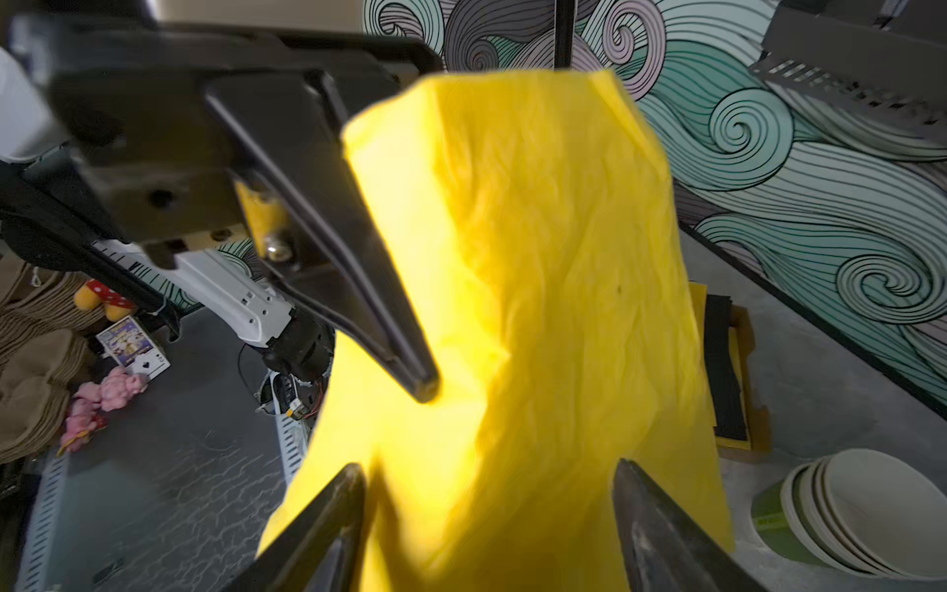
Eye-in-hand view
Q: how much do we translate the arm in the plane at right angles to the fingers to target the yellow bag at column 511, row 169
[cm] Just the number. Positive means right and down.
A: [0.6, -7.7]
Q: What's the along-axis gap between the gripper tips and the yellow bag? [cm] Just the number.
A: 1.3
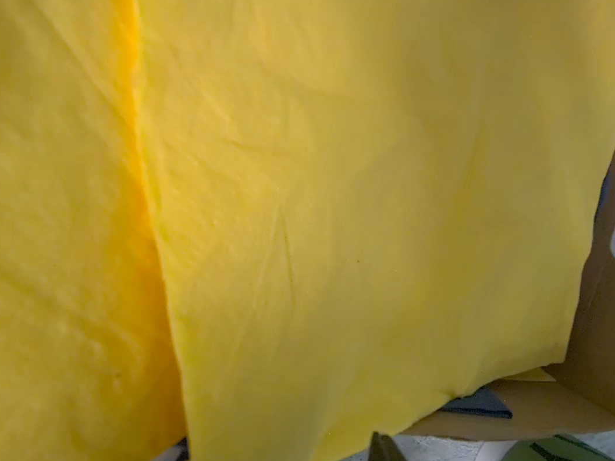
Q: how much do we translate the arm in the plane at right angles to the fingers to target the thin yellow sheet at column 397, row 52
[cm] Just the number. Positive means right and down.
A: [3.1, -8.1]
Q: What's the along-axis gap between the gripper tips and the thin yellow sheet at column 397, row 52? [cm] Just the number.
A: 5.1
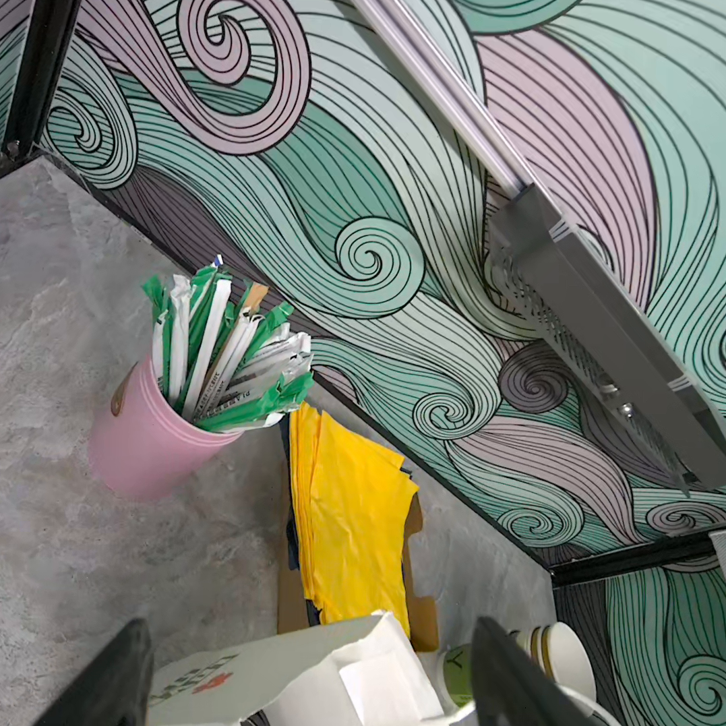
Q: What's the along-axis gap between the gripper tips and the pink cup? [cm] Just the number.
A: 26.2
